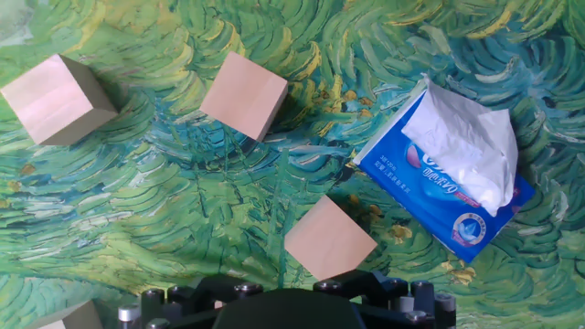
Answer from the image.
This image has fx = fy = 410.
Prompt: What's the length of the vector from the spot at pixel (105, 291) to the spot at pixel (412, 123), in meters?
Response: Around 0.347 m.

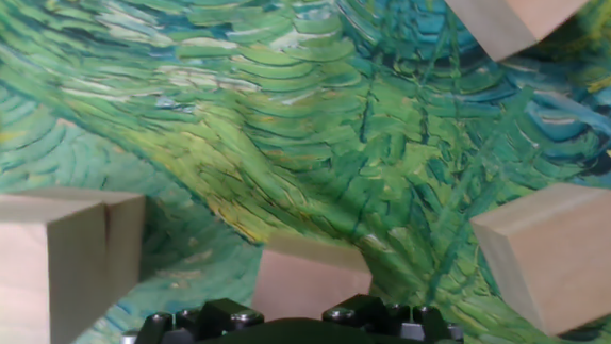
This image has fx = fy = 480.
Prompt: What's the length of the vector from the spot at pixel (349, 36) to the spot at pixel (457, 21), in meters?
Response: Around 0.067 m.

